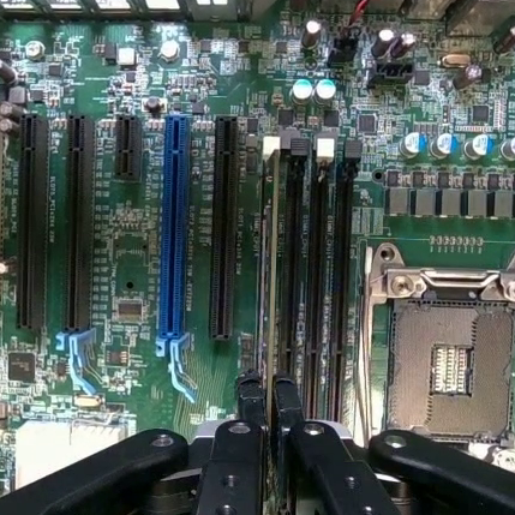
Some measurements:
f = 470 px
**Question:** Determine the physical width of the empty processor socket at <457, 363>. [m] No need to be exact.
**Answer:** 0.05 m.

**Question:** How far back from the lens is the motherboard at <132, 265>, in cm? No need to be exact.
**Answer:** 20 cm.

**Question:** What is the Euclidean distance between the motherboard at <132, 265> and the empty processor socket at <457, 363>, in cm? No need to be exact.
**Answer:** 14 cm.

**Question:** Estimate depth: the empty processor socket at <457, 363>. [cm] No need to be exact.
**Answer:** 19 cm.

